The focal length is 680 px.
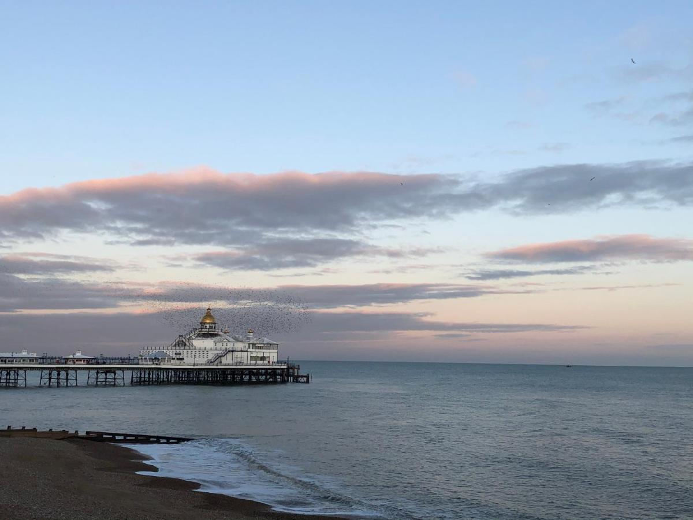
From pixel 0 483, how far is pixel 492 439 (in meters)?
35.8

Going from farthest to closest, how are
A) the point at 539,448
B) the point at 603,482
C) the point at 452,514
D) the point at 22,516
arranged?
the point at 539,448 → the point at 603,482 → the point at 452,514 → the point at 22,516

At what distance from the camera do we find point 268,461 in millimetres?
39000

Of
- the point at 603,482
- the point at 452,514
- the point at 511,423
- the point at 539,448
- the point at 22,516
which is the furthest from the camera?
the point at 511,423

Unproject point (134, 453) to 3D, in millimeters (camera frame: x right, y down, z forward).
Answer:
(-12066, 11015, 38438)

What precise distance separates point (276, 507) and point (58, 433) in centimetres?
2104

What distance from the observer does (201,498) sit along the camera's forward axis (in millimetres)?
26859

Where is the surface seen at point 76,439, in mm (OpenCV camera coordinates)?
(-16397, 10891, 41062)

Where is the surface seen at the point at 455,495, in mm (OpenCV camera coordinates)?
(5062, 10943, 31438)

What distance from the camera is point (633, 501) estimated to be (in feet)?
102

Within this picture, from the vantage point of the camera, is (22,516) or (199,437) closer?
(22,516)

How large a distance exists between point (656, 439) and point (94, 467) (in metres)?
41.7

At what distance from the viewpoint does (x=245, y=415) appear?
209 ft

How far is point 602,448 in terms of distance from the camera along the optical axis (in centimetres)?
4759

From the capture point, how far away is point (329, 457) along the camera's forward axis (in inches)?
1609

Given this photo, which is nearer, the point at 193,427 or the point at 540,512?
the point at 540,512

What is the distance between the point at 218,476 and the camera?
33219mm

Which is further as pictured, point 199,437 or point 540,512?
point 199,437

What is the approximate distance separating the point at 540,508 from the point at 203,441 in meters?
24.1

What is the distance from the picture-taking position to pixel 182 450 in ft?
135

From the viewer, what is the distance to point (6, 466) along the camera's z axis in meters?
28.6

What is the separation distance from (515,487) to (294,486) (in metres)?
11.1

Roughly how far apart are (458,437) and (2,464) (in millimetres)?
33415
